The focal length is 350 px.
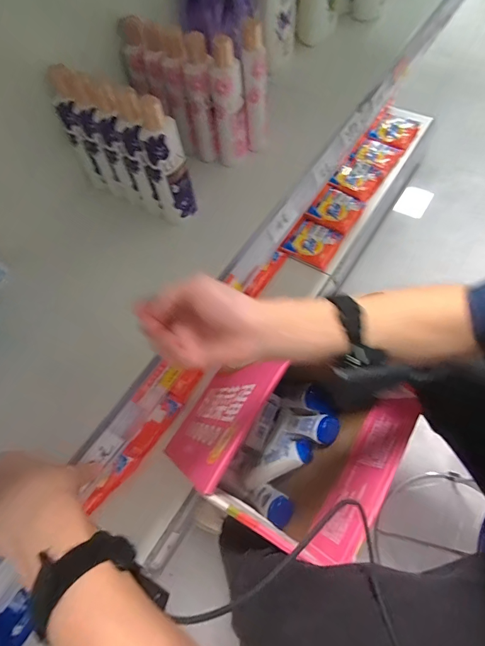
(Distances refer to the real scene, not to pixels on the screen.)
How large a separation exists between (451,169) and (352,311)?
156.1 cm

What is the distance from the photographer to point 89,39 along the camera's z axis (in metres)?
0.749

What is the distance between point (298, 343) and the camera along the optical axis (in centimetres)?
31.6

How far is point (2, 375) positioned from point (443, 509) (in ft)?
3.456

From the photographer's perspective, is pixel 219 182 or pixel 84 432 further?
pixel 219 182

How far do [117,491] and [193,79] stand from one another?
82.7 cm

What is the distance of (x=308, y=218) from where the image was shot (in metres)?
1.222

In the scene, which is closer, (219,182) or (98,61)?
(219,182)

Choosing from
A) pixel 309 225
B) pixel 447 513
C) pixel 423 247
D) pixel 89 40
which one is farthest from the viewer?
pixel 423 247

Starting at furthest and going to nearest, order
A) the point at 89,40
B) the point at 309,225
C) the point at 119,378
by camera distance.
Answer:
1. the point at 309,225
2. the point at 89,40
3. the point at 119,378

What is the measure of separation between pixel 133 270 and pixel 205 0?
47.4 centimetres

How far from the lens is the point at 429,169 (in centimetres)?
149.4

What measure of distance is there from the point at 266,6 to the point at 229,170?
35.0 centimetres

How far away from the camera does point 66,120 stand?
49.7 centimetres

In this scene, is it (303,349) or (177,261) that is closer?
(303,349)

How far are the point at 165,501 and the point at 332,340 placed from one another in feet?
2.356

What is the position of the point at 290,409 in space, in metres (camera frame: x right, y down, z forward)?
(0.118, 0.212, 0.859)

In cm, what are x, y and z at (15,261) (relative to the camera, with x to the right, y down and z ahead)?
(-34.5, -9.3, 53.4)

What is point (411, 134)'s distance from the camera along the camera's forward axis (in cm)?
146.3

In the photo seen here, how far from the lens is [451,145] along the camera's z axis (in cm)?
152.8

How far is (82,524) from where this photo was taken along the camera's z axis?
0.839 ft

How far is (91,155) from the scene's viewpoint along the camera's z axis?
543 millimetres

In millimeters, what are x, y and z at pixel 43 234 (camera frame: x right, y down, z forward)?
(-311, -138, 548)
